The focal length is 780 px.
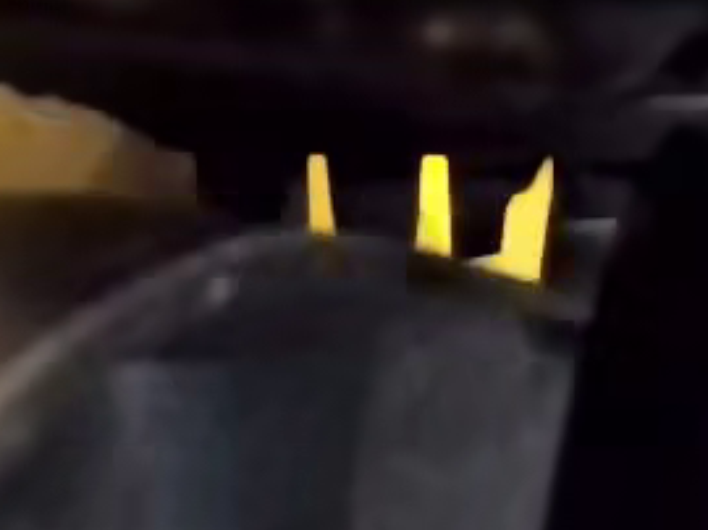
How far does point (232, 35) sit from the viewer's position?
60mm

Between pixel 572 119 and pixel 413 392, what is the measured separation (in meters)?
0.040

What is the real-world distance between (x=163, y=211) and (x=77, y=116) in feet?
0.129

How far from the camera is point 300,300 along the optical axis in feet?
0.288

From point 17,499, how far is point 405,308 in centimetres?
4.4

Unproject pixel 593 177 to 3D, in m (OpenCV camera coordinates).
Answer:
(0.032, -0.011, 0.101)

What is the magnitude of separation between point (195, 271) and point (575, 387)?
4.1 cm

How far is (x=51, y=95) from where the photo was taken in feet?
0.247

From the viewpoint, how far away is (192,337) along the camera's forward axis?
8.4cm

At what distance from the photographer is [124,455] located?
0.084 metres

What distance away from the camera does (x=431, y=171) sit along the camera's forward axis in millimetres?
94

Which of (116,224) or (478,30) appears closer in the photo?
(478,30)

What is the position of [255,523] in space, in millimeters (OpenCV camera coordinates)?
(-11, 29, 90)

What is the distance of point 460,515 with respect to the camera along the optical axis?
9.8 centimetres

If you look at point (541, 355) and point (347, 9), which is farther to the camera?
point (541, 355)

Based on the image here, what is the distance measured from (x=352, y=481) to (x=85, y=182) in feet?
0.189

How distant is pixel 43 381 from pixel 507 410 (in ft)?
0.170

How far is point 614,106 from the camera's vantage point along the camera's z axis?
0.202ft

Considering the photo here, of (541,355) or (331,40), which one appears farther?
(541,355)

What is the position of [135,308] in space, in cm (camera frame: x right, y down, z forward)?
(-2.1, 0.4, 7.9)

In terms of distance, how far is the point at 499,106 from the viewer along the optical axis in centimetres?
6.7
